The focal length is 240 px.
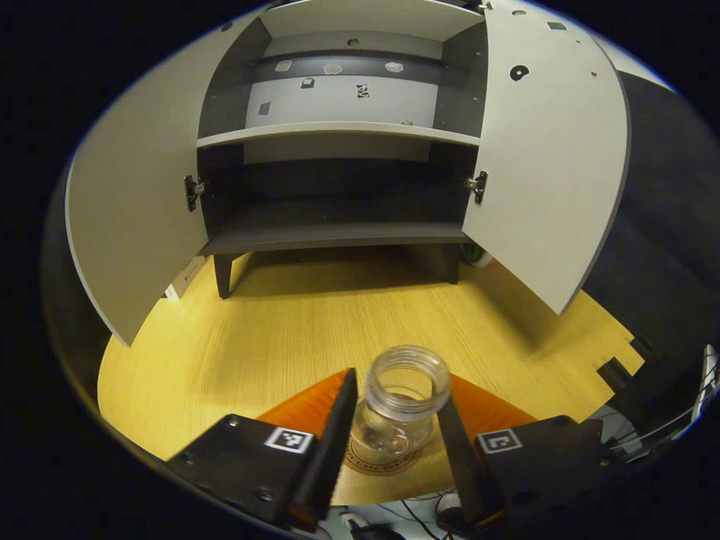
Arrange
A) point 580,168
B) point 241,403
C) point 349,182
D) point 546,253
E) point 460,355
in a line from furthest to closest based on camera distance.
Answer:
1. point 349,182
2. point 460,355
3. point 241,403
4. point 546,253
5. point 580,168

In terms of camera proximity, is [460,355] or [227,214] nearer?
[460,355]

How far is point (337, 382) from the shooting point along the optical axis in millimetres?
127

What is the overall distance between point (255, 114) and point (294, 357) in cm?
58.4

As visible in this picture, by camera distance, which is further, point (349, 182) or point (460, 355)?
point (349, 182)

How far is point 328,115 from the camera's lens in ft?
1.48

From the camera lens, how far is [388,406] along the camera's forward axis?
10.3 cm

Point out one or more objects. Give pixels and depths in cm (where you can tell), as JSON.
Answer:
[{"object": "round coaster", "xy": [377, 459]}, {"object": "cabinet", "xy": [338, 133]}, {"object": "small white box", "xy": [184, 277]}, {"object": "wooden table", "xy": [309, 322], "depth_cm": 34.0}]

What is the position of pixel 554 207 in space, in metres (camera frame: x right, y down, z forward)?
(0.194, -0.075, 0.176)

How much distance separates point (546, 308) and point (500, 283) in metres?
0.11

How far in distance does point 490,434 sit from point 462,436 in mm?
15

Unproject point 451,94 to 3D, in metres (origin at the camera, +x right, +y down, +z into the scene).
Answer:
(0.174, -0.437, 0.358)

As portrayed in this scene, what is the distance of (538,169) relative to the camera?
189 millimetres

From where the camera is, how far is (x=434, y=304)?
0.36 meters

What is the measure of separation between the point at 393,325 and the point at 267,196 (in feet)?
1.50

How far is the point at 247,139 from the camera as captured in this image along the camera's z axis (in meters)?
0.29

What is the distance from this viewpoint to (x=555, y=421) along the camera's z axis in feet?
0.17

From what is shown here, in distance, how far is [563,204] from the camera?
0.16 metres
